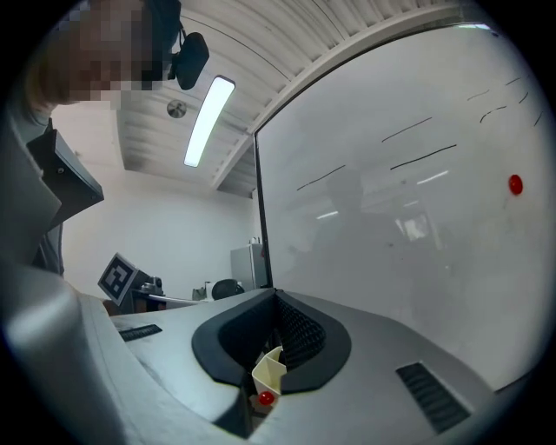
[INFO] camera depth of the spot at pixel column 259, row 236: 10 ft
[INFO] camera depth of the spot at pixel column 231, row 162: 7 ft
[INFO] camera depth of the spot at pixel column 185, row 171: 8 ft
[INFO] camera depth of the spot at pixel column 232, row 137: 7 ft
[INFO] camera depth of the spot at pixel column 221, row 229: 9 ft
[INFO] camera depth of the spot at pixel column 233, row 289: 3 ft
